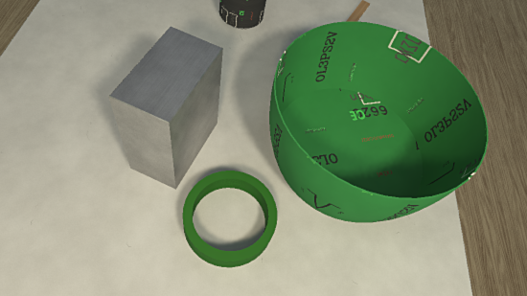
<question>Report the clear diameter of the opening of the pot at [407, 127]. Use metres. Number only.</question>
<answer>0.216</answer>
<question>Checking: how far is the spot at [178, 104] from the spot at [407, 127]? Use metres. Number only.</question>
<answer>0.313</answer>
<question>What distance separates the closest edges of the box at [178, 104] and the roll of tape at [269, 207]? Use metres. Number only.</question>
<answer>0.020</answer>
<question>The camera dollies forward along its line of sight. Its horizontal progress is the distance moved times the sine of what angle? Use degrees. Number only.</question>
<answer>32</answer>
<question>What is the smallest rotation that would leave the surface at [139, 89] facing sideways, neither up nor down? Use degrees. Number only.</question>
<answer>90</answer>
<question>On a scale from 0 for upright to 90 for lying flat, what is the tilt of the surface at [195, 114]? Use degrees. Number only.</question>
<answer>0</answer>
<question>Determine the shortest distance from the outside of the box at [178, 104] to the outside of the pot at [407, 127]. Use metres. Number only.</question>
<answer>0.053</answer>
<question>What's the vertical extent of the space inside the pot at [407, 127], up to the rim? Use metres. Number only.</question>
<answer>0.101</answer>
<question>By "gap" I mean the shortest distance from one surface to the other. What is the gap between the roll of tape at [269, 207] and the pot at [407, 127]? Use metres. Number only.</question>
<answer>0.023</answer>
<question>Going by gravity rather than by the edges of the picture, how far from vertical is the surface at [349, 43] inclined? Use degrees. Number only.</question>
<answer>5</answer>
